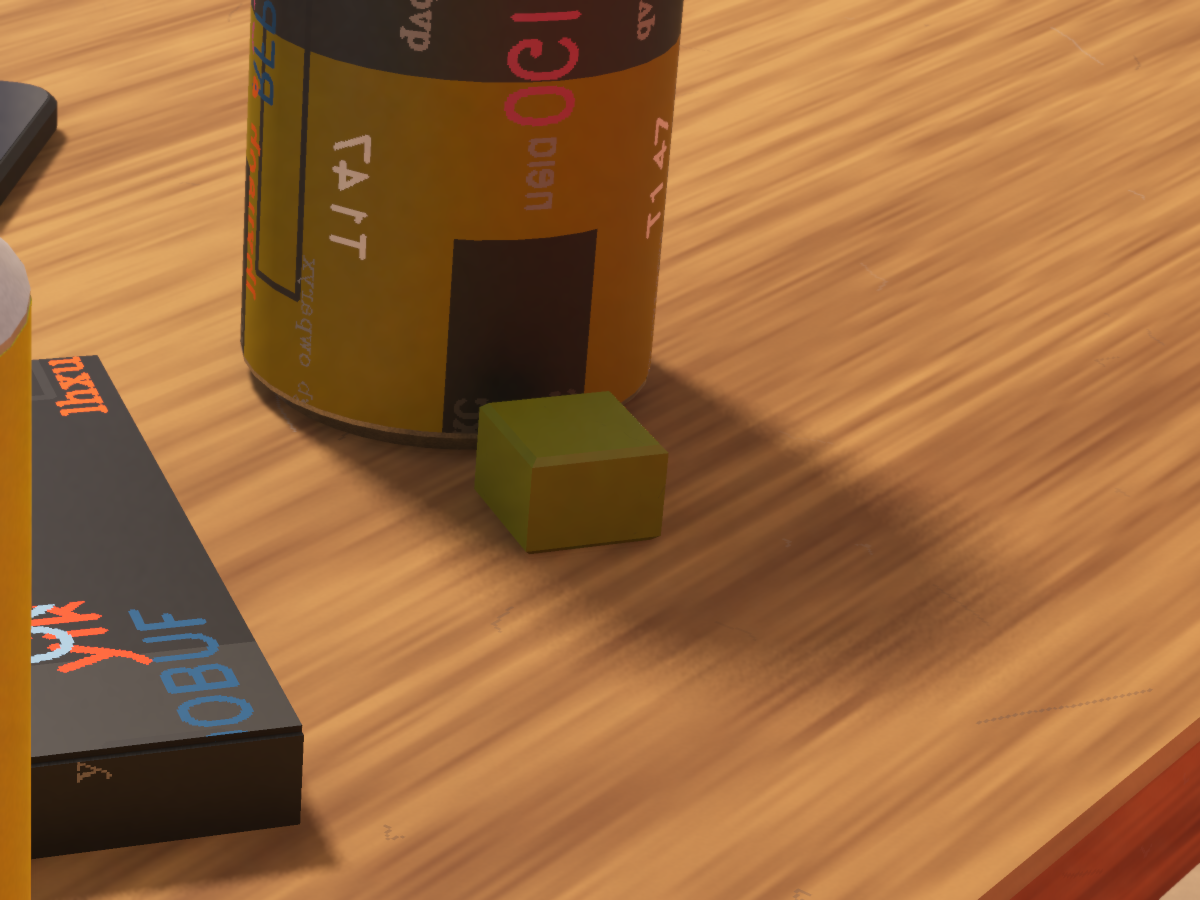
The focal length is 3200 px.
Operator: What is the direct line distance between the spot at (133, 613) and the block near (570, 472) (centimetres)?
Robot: 8.5 centimeters
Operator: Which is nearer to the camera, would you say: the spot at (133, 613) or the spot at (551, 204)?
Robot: The spot at (133, 613)
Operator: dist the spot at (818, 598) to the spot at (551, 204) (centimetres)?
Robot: 8.0 centimeters
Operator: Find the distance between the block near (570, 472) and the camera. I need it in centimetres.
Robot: 51.4 centimeters
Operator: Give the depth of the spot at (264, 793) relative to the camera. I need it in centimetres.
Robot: 43.5 centimeters
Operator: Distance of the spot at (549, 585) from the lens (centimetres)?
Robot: 50.9 centimeters
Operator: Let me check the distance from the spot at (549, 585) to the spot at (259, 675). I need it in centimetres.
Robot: 7.6 centimeters
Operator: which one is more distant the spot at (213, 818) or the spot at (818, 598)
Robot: The spot at (818, 598)
